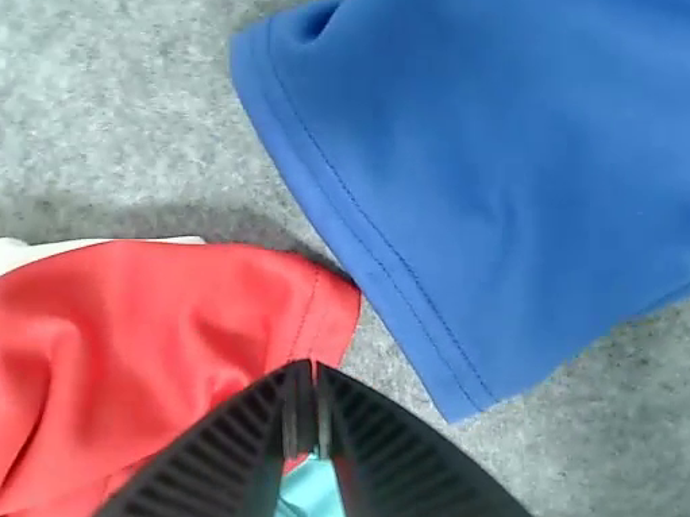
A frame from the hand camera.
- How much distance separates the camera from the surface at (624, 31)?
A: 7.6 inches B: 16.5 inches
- A
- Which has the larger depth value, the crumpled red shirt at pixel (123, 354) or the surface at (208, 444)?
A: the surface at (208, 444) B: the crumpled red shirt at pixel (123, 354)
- B
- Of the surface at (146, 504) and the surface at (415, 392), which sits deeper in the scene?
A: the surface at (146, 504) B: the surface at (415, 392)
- B
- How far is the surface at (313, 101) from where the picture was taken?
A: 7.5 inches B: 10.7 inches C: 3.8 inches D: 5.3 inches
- A
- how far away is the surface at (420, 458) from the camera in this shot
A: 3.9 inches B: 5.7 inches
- A
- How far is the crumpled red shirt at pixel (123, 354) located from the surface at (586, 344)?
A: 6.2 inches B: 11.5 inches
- A
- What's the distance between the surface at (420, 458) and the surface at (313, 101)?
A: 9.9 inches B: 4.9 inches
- B
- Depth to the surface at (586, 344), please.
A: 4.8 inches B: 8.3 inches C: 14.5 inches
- B
